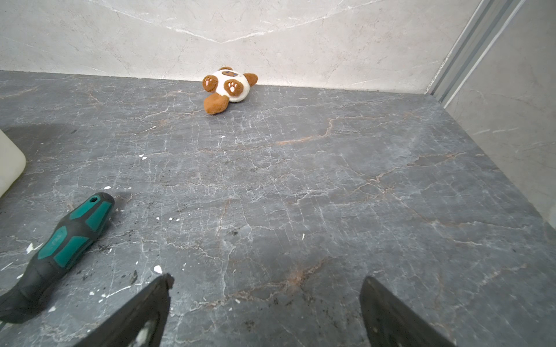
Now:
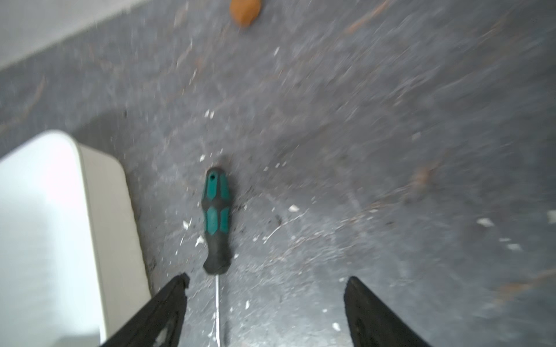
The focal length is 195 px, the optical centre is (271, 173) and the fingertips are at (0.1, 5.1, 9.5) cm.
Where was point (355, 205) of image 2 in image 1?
[221, 288]
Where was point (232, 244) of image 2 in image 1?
[60, 291]
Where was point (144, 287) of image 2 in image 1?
out of view
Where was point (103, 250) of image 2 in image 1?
out of view
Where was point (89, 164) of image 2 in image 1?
out of view
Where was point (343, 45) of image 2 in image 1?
[271, 150]
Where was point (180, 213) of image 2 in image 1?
[37, 232]
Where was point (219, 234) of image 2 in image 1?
[49, 264]
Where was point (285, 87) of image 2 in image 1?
[215, 161]
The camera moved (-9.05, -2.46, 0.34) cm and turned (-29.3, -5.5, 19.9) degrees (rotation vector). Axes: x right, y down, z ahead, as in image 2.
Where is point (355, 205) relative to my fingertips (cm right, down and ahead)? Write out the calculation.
Match in image 1: (221, 288)
Lens distortion: small
Without the rotation = (221, 288) rotated by (29.3, 5.5, -19.9) degrees = (266, 183)
Shift in x = 266 - 355 = -89 px
Pixels from centre = 266 - 271 = -5 px
Depth = (focal length * move right - pixels from centre * move ahead) / shift = (195 * (-9.05) - (-5) * 0.34) / (-89) = (-1764.75 - (-1.7)) / (-89) = -1763.05 / (-89) = 19.8 cm
Right of the camera: about 8.5 cm
Down from the camera: about 3.1 cm
From the fingertips = (right, down, depth) - fingertips = (8.5, 3.1, 19.8) - (0.1, 5.1, 9.5) = (8.4, -2.0, 10.3) cm
If I closed now, would that point be between the fingertips? no
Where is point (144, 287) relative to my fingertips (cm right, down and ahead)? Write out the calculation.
Match in image 1: out of view, so can't triangulate
Depth: about 21.4 cm
Right of the camera: about -14.0 cm
Down from the camera: about 11.7 cm
From the fingertips = (right, down, depth) - fingertips = (-14.0, 11.7, 21.4) - (0.1, 5.1, 9.5) = (-14.1, 6.6, 11.9) cm
If I closed now, would that point be between the fingertips? no
